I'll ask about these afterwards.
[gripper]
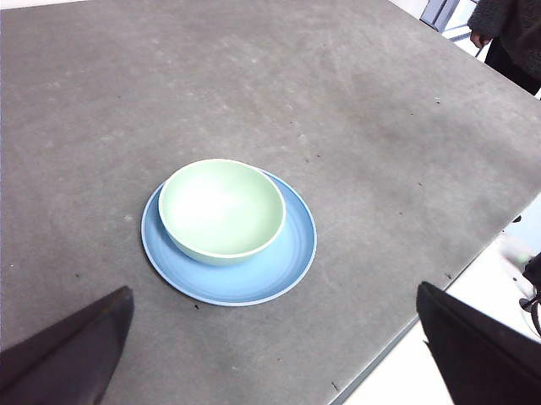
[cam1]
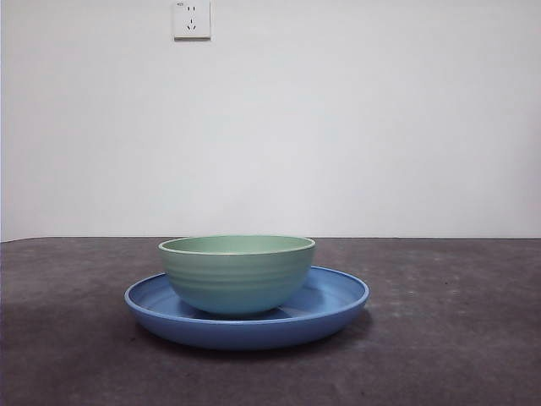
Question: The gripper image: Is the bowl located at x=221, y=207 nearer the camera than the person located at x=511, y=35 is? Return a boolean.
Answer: true

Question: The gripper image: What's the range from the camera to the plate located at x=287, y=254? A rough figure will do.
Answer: 46 centimeters

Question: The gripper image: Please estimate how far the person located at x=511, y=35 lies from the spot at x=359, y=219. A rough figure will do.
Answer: 98 centimeters

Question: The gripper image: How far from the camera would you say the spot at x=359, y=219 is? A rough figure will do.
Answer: 52 centimeters

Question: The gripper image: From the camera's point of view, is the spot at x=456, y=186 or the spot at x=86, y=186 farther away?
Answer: the spot at x=456, y=186

